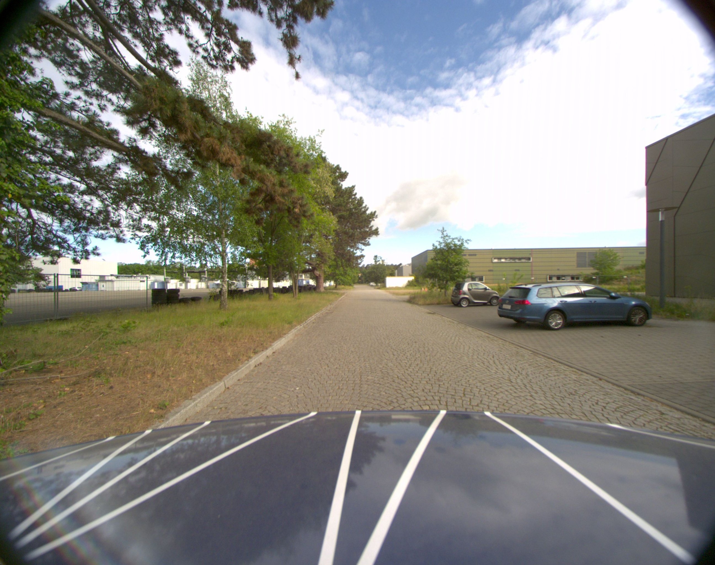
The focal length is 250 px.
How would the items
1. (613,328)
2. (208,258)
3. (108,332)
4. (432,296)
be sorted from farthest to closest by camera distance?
(432,296) → (208,258) → (613,328) → (108,332)

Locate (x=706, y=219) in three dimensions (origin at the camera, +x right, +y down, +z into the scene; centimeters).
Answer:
(1900, -360, 1370)

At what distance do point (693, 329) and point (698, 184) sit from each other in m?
12.8

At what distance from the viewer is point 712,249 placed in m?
13.5

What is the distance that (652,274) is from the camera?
16.3 metres

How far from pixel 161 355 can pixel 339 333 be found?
4853mm

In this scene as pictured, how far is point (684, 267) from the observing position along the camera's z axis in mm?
14688

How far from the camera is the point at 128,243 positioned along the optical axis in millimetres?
9725

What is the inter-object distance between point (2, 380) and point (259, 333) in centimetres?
414

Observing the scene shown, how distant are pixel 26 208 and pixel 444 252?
19771 mm

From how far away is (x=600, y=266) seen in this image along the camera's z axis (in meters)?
54.1

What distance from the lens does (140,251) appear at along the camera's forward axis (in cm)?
970

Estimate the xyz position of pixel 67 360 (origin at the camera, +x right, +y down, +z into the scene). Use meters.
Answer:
(-5.02, 1.30, 4.33)

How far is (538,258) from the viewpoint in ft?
229

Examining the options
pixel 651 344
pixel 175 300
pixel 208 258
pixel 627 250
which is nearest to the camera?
pixel 651 344

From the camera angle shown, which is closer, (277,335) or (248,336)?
(248,336)

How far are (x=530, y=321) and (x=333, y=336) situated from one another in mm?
6183

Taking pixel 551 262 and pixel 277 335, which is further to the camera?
pixel 551 262

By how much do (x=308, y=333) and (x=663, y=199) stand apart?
75.4 feet

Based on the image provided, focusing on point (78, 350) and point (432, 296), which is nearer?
point (78, 350)

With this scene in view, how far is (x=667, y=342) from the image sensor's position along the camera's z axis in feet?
21.4

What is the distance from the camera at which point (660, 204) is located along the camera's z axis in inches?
625

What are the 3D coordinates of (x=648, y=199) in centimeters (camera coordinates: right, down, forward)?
(1888, -557, 1636)
